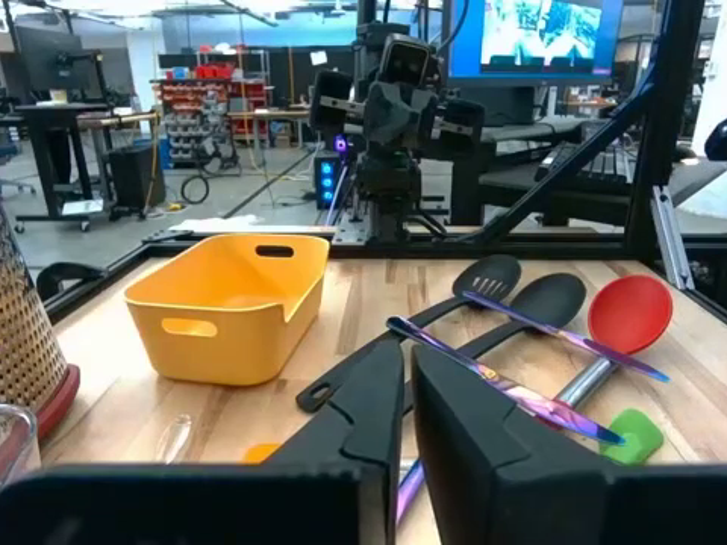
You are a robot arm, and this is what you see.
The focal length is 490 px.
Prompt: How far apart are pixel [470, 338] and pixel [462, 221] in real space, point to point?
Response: That's roughly 0.61 m.

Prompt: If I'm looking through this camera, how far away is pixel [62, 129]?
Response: 3.67 m from the camera.

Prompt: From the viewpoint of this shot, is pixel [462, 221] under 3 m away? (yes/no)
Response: Yes.

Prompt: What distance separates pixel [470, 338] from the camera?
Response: 0.50 m, roughly.

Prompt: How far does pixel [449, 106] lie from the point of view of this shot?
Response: About 0.53 m.

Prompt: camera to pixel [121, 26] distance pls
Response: Looks like 4.34 m.

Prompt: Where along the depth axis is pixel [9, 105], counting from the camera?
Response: The depth is 3.77 m.

